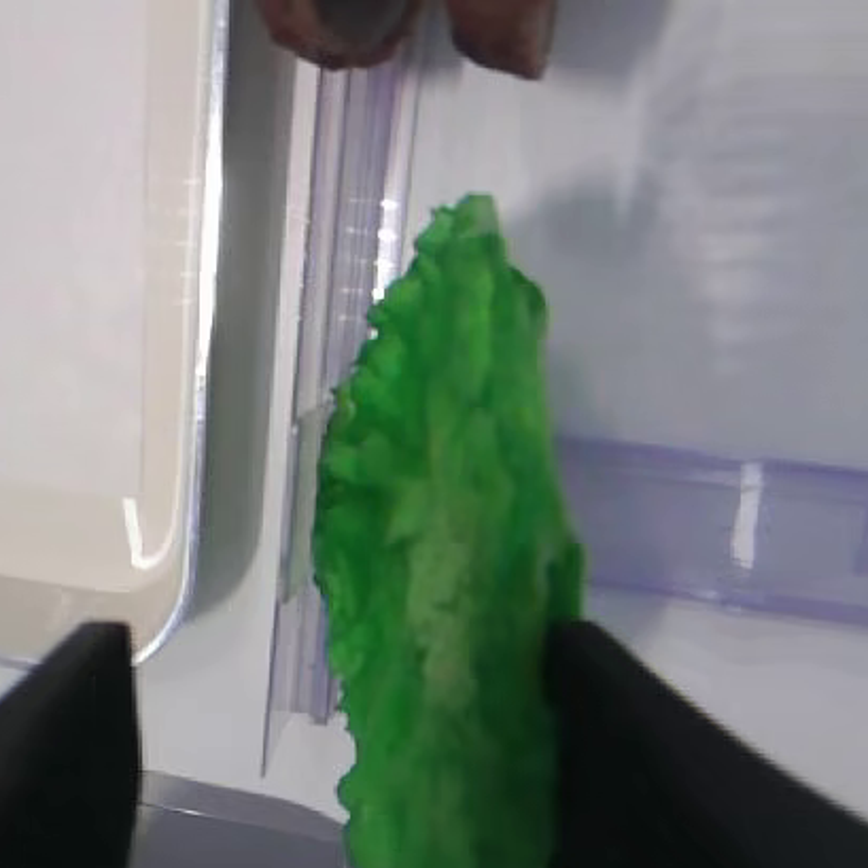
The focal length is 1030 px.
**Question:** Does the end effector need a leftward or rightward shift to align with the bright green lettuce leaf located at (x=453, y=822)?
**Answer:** Right, judging by the image.

